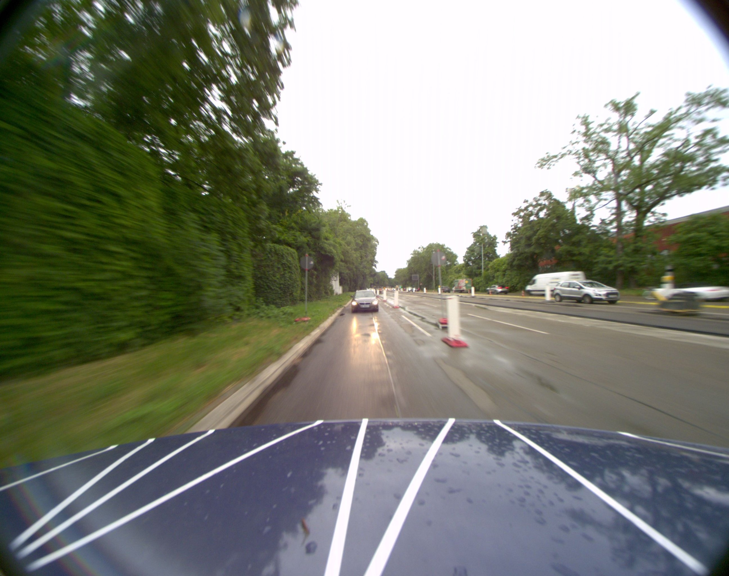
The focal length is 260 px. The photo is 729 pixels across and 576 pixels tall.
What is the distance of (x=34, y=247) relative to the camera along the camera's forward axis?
147 inches

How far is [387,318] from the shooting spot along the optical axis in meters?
13.7

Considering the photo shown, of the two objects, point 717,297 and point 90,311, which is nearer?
point 90,311

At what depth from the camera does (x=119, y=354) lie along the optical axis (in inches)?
197

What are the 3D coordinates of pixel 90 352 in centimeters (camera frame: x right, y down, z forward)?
(-471, 105, 438)

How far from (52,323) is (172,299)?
6.95ft

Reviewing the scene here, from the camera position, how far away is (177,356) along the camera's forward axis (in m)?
5.18

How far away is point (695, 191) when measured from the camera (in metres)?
24.0

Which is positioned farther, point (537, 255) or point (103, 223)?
point (537, 255)

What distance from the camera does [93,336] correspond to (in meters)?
4.43

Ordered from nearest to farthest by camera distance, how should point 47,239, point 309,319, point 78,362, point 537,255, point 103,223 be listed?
1. point 47,239
2. point 78,362
3. point 103,223
4. point 309,319
5. point 537,255

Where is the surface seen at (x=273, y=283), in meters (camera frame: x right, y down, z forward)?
(-6.08, -0.48, 16.85)

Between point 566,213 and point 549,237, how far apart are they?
15.9 feet

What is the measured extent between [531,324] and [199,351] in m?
11.3

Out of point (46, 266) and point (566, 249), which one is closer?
point (46, 266)

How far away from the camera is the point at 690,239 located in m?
18.1

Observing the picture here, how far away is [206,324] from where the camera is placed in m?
7.08

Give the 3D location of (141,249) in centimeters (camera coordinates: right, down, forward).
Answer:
(-477, -89, 543)

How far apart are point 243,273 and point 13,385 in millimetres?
6236

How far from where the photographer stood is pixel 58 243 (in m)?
3.92

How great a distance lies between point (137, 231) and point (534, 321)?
1345 cm

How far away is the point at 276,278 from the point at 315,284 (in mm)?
5955

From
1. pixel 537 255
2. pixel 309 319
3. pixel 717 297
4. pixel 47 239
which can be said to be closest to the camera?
pixel 47 239
